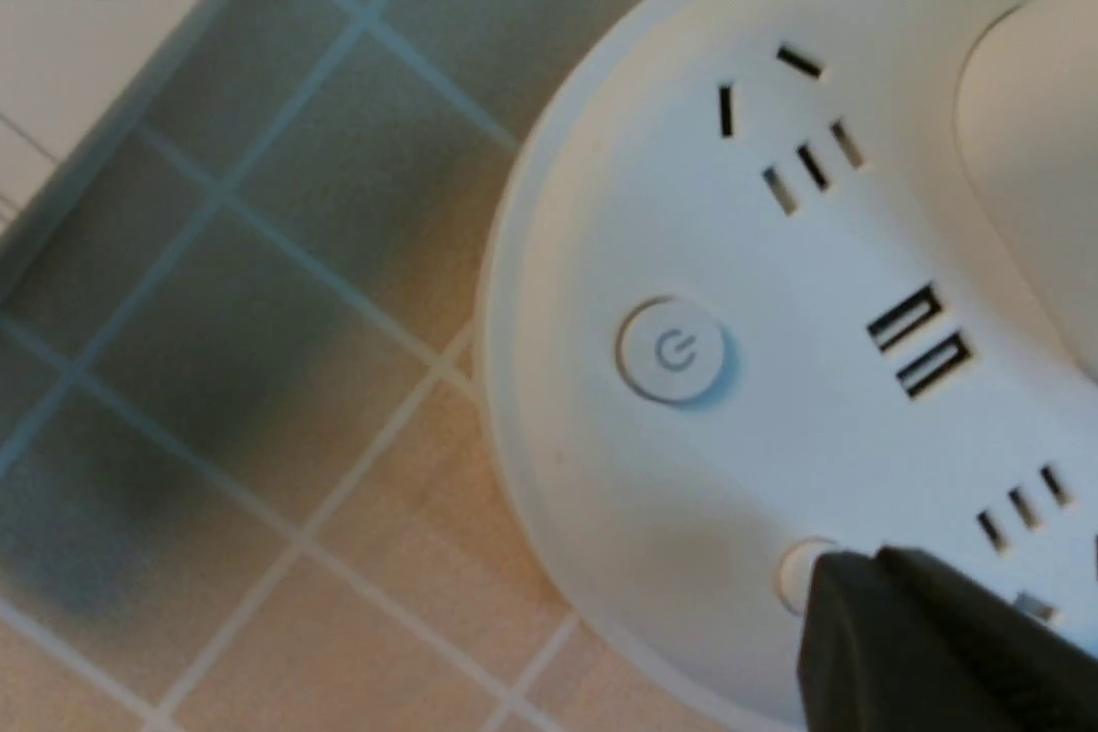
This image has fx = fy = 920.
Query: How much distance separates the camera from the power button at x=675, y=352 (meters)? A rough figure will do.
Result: About 0.13 m
